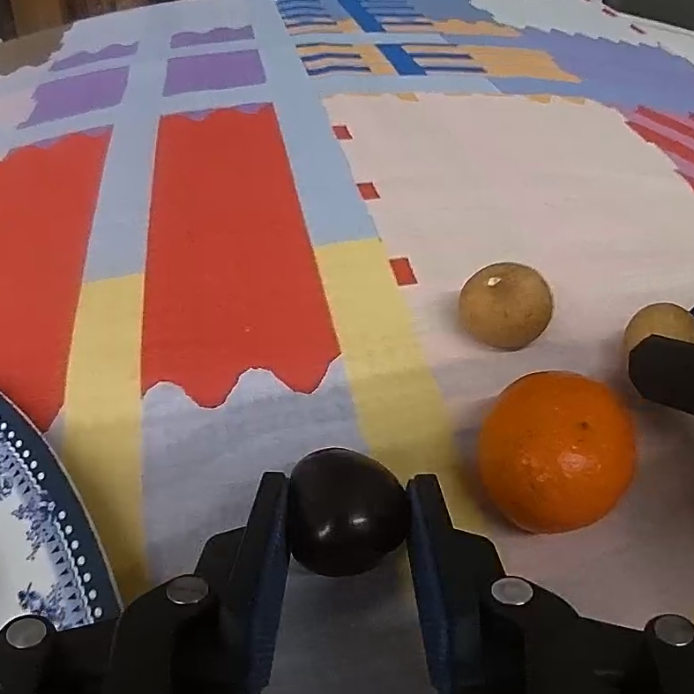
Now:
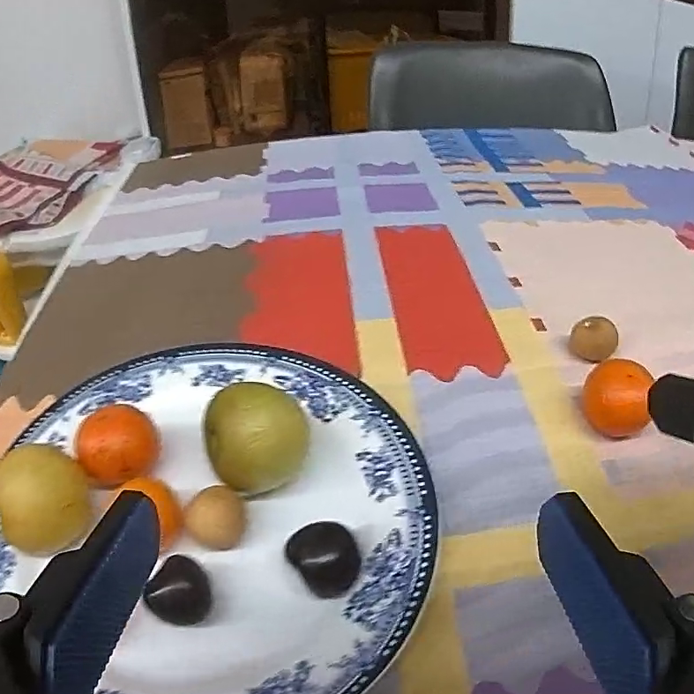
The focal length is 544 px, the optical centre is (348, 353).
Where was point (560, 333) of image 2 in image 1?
[442, 290]
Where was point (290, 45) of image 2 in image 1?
out of view
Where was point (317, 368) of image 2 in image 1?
out of view
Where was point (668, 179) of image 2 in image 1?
[606, 51]
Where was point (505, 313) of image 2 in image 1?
[344, 250]
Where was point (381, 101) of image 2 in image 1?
out of view
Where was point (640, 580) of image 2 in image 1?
on the gripper
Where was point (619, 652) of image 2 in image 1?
on the gripper
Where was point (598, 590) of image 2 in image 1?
on the gripper
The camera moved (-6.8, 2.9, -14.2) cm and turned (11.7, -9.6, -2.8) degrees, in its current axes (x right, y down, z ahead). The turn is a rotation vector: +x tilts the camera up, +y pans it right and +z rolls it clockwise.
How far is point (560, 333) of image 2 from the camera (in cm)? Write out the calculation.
In image 1: (442, 290)
Lens distortion: too large to triangulate
Depth by eye: about 31.6 cm
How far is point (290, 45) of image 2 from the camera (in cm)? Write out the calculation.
In image 1: out of view, so can't triangulate
Depth by eye: about 118.5 cm
